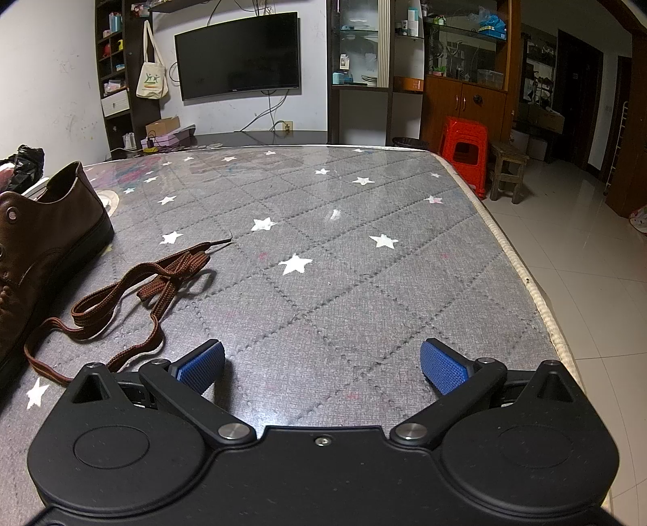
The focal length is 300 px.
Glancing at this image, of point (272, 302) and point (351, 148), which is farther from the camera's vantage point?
point (351, 148)

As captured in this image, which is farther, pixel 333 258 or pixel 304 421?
pixel 333 258

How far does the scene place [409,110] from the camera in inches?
72.84

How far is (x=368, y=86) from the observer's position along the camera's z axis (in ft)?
5.240

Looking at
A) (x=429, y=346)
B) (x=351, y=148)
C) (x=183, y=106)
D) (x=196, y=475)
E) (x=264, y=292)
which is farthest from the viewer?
(x=183, y=106)

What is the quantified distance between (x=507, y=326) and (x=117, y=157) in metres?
2.769

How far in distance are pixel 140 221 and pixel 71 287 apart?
0.111 m

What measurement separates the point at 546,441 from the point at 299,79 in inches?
91.53

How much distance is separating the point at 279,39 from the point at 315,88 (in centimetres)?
48.0

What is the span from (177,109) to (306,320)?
8.841 ft

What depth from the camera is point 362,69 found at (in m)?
1.563

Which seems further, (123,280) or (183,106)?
(183,106)

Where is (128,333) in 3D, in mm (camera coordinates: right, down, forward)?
(-122, 44, 156)

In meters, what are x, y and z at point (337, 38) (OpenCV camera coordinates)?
(0.086, -1.407, 1.489)

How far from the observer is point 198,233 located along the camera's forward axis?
0.824ft

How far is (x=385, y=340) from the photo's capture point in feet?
0.516

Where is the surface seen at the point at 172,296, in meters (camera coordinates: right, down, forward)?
(-0.101, 0.022, 0.182)

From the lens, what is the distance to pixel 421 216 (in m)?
0.273

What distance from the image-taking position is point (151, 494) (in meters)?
0.032

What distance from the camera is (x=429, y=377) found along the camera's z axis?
0.123 metres

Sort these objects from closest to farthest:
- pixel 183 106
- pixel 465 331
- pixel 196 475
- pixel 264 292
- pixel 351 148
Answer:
pixel 196 475
pixel 465 331
pixel 264 292
pixel 351 148
pixel 183 106

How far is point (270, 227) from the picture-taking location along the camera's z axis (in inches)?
10.10

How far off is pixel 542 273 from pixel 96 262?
171.0 centimetres
